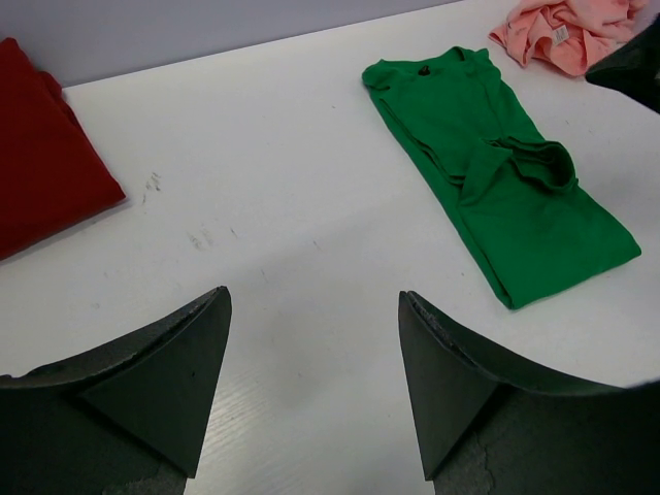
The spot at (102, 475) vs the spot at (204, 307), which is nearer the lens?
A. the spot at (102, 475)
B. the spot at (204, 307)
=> A
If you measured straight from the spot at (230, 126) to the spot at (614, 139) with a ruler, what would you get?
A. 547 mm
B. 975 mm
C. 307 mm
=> A
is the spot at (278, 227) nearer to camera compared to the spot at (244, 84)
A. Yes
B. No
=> A
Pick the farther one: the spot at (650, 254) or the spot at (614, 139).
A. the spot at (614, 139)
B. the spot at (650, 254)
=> A
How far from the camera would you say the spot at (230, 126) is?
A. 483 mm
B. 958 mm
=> A
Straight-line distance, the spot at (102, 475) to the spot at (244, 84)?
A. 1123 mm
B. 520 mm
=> B
